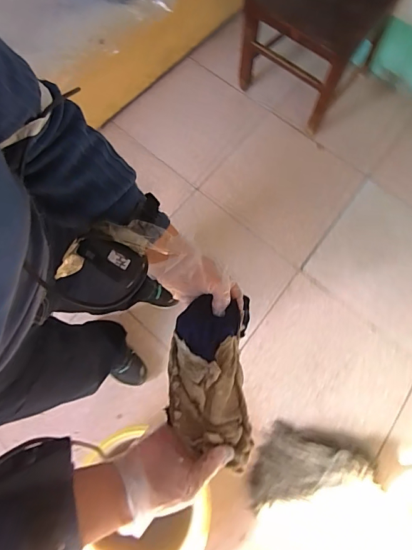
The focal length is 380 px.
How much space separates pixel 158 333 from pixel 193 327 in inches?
34.09

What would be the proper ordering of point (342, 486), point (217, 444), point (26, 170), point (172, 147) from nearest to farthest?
point (26, 170), point (217, 444), point (342, 486), point (172, 147)

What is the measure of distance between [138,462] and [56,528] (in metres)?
0.084

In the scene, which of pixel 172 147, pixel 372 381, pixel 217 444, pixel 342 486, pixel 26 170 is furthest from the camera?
pixel 172 147

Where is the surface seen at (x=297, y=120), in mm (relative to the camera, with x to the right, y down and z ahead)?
(387, -665, 1462)

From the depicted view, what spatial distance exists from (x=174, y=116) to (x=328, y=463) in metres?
1.276

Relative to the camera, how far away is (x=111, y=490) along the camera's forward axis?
1.459ft

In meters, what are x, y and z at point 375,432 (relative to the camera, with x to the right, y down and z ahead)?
(0.511, 0.429, 1.266)

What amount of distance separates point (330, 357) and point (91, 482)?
1.013 meters

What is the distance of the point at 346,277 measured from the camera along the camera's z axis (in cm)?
134.8

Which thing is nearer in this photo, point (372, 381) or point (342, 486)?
point (342, 486)

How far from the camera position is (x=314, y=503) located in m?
1.189

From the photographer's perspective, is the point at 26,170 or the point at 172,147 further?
the point at 172,147

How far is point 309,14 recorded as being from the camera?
3.837 ft

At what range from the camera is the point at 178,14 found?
1.249 metres

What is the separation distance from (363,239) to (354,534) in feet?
2.678

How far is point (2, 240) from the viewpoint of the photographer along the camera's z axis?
283mm

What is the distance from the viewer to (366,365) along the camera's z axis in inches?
51.32

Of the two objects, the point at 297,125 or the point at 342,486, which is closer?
the point at 342,486

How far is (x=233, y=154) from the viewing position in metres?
1.455

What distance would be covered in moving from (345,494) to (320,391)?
25.3 centimetres

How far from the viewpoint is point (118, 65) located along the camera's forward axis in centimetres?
120.6

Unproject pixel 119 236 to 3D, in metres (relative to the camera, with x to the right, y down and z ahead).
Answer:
(-0.093, -0.051, 0.418)
